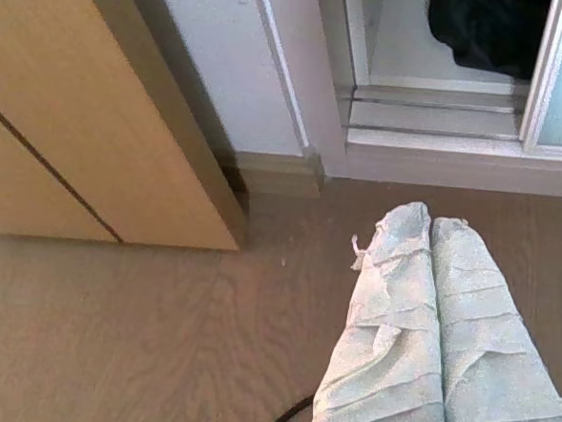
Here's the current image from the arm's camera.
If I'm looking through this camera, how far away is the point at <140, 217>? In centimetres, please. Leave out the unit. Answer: 73.6
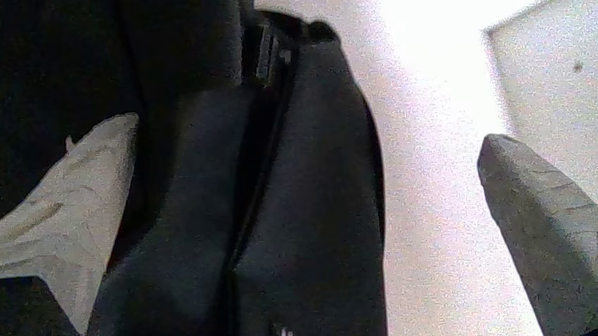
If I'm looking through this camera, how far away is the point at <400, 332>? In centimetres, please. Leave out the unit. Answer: 38.2
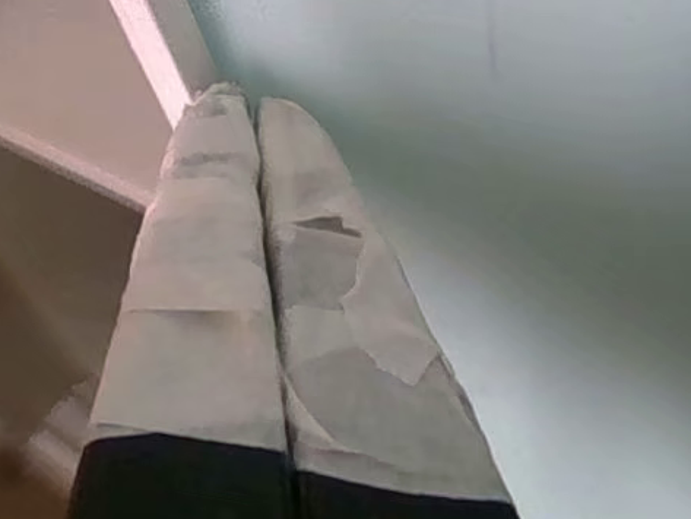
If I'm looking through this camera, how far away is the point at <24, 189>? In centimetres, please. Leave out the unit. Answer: 78.0
